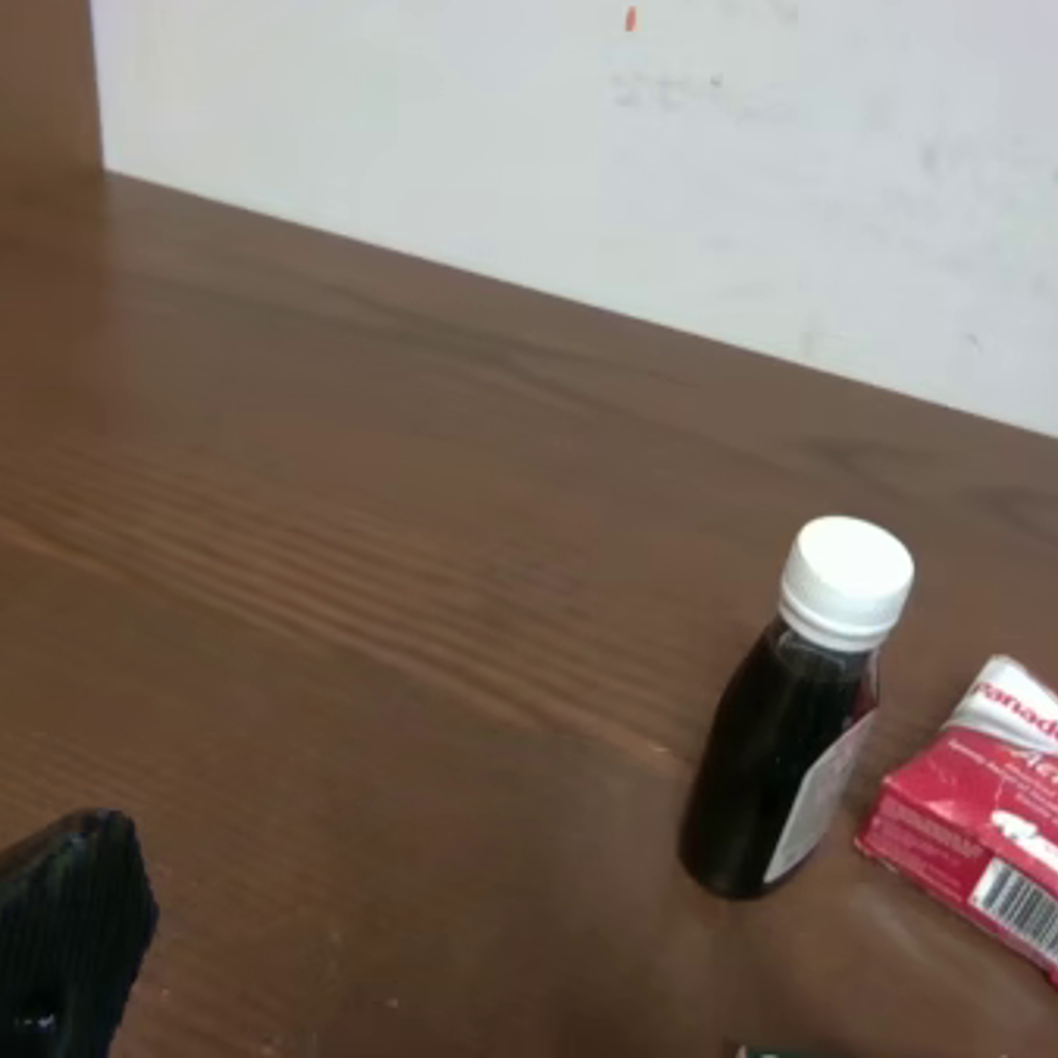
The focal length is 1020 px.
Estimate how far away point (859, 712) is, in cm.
26.5
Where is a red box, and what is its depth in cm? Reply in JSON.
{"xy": [996, 818], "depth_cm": 28.6}
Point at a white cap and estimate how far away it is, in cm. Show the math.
Location: (843, 586)
Edges: (825, 646), (865, 524)
Size in pixels = sqrt((865 - 825)^2 + (646 - 524)^2) = 128 px
Actual size: about 3.2 cm
Distance = focal length * actual size / size in pixels = 1020 * 3.2 / 128 = 25.5 cm
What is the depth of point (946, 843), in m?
0.290
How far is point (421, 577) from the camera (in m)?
0.390
